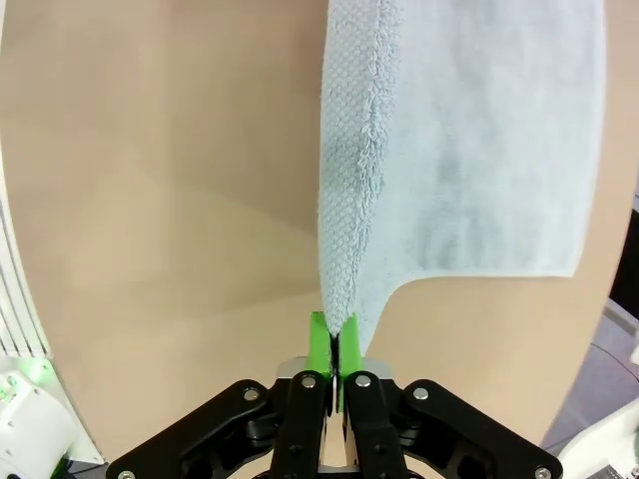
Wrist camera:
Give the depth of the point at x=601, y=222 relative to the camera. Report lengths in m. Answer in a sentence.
In camera coordinates, the point at x=601, y=222 has a depth of 0.297 metres.

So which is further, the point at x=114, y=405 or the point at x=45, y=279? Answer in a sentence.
Ranking the point at x=114, y=405 and the point at x=45, y=279 by depth, the farther comes out as the point at x=114, y=405.

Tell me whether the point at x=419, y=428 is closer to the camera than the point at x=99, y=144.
Yes

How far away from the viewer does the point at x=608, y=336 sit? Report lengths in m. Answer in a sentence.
The point at x=608, y=336 has a depth from the camera of 1.696 metres.

